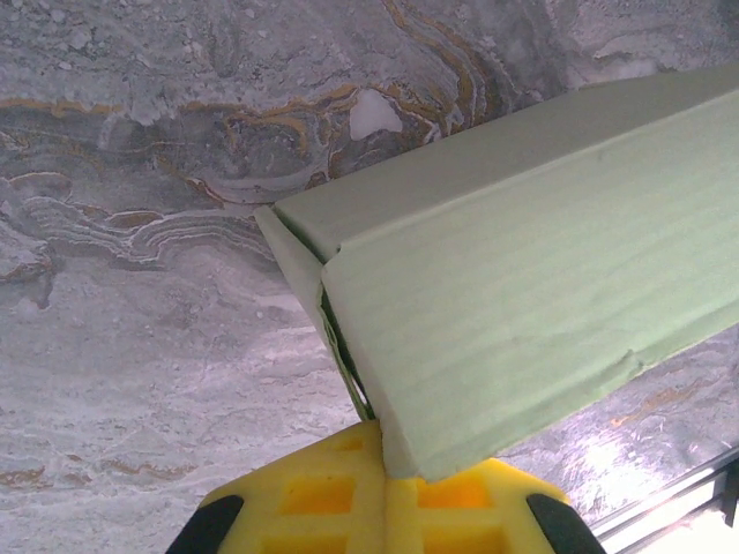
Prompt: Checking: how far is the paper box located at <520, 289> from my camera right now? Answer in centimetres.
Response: It's roughly 7 cm from the lens.

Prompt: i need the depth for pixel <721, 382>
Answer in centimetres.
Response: Maybe 32 cm.

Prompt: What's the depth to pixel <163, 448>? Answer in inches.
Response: It's roughly 7 in from the lens.

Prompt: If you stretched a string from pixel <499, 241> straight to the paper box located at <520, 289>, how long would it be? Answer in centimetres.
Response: Best guess: 1 cm.

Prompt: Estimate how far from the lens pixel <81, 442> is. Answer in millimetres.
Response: It's 172 mm away.

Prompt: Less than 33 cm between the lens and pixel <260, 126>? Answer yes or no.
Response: yes

